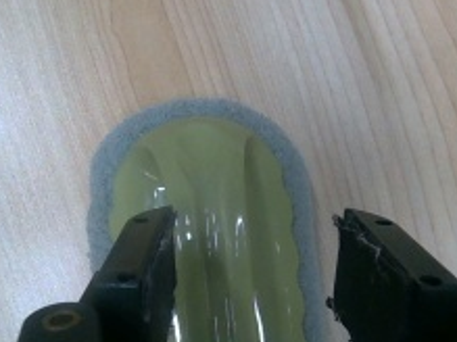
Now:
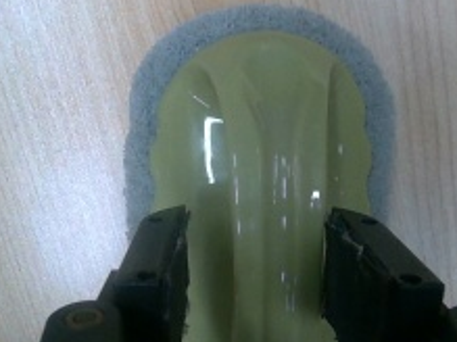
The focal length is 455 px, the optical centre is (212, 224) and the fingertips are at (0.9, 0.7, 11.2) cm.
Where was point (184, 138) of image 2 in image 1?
[137, 205]
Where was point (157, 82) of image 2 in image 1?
[111, 163]
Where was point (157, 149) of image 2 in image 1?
[114, 216]
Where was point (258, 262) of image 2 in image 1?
[201, 298]
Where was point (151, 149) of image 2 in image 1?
[109, 217]
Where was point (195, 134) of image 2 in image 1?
[146, 201]
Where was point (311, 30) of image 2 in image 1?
[231, 114]
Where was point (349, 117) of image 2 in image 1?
[269, 178]
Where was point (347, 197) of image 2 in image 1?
[275, 242]
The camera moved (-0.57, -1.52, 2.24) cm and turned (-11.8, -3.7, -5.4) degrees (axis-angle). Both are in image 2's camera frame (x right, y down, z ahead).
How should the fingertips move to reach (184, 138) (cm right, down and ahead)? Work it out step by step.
In image 1: (137, 205)
Lens distortion: small
With the camera's turn undone = (137, 205) rotated by (11.8, 3.7, 5.4) degrees = (172, 104)
Parallax in y = 104 - 138 = -34 px
Pixels from centre = 104 - 224 = -120 px
Depth = (focal length * move down - pixels from centre * move ahead) / parallax = (455 * (-1.52) - (-120) * 2.24) / (-34) = (-691.6 - (-268.8)) / (-34) = -422.8 / (-34) = 12.4 cm
Right of the camera = (x - centre x) * depth / focal length = (184 - 212) * 12.4 / 455 = -0.8 cm
Down from the camera = (y - centre y) * depth / focal length = (138 - 224) * 12.4 / 455 = -2.3 cm
Offset = (right, down, depth) - fingertips = (-0.8, -2.3, 12.4) - (0.9, 0.7, 11.2) = (-1.7, -3.0, 1.2) cm
Between the fingers? no
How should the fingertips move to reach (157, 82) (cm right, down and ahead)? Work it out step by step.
In image 1: (111, 163)
Lens distortion: small
With the camera's turn undone = (111, 163) rotated by (11.8, 3.7, 5.4) degrees = (148, 56)
Parallax in y = 56 - 82 = -26 px
Pixels from centre = 56 - 224 = -168 px
Depth = (focal length * move down - pixels from centre * move ahead) / parallax = (455 * (-1.52) - (-168) * 2.24) / (-26) = (-691.6 - (-376.32)) / (-26) = -315.28 / (-26) = 12.1 cm
Right of the camera = (x - centre x) * depth / focal length = (157 - 212) * 12.1 / 455 = -1.5 cm
Down from the camera = (y - centre y) * depth / focal length = (82 - 224) * 12.1 / 455 = -3.8 cm
Offset = (right, down, depth) - fingertips = (-1.5, -3.8, 12.1) - (0.9, 0.7, 11.2) = (-2.4, -4.5, 0.9) cm
Between the fingers? no
